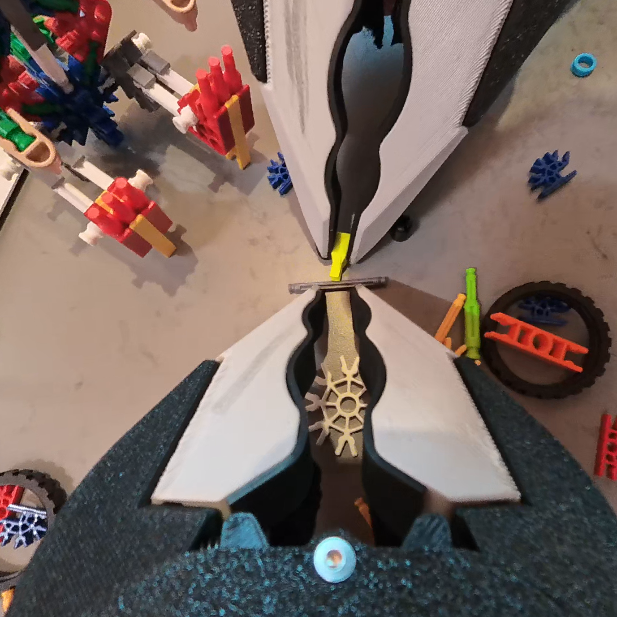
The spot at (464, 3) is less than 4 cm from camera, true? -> no
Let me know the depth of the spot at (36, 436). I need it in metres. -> 0.162 m
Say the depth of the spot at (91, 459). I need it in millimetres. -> 156 mm
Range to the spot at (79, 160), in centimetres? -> 15.3 cm
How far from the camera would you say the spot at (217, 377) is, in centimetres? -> 9.1 cm
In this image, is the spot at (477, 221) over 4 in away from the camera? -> yes
